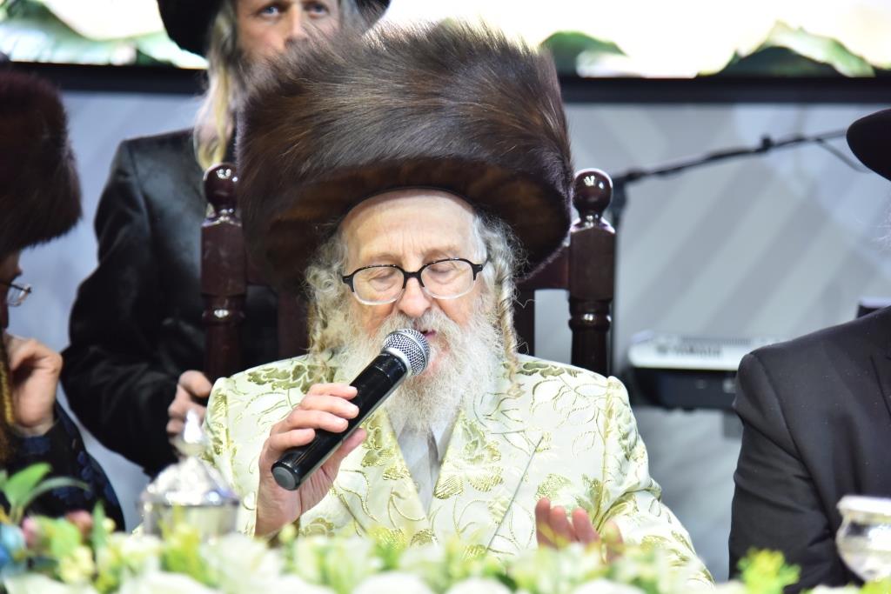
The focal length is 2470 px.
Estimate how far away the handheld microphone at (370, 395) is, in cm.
242.8
